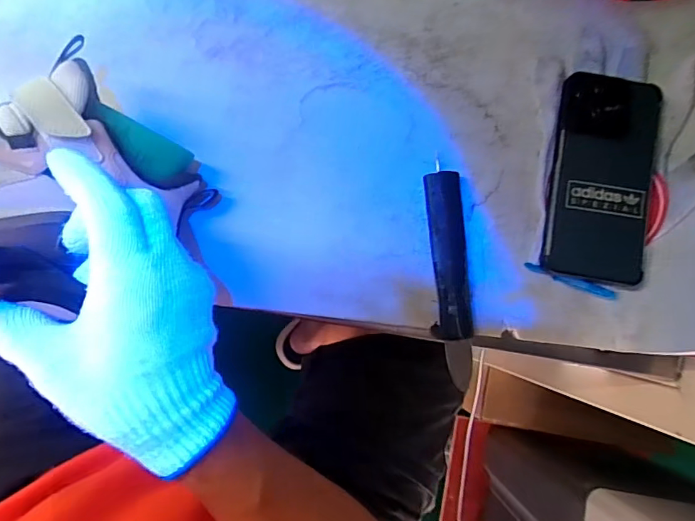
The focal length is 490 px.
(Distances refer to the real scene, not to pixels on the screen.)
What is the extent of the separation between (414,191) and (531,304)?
13.2 centimetres

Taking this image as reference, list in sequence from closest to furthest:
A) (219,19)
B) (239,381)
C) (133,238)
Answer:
(133,238)
(219,19)
(239,381)

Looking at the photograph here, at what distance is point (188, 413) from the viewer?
270mm

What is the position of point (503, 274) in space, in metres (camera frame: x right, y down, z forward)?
(0.126, 0.011, 0.400)

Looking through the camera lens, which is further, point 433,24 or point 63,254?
point 433,24

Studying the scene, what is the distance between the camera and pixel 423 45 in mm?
401

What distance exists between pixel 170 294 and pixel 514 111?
12.12 inches

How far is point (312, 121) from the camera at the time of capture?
389 millimetres

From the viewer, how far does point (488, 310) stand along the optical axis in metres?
0.399

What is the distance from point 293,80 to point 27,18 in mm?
200

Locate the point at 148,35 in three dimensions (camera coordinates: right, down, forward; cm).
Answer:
(-15.2, -17.2, 37.6)

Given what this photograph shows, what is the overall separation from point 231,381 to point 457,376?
756mm

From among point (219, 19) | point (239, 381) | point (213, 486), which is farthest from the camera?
point (239, 381)

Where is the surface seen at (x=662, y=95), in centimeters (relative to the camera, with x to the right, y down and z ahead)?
(25.5, -13.4, 40.0)

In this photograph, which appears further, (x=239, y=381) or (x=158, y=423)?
(x=239, y=381)

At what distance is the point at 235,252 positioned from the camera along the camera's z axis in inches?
14.75

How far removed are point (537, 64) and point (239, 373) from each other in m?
0.847

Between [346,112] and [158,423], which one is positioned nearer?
[158,423]

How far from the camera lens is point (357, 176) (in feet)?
1.291

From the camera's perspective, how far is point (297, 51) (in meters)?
0.388

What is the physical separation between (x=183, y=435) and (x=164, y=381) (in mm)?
35

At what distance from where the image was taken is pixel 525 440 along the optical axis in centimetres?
92.9

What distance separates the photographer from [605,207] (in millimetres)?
392
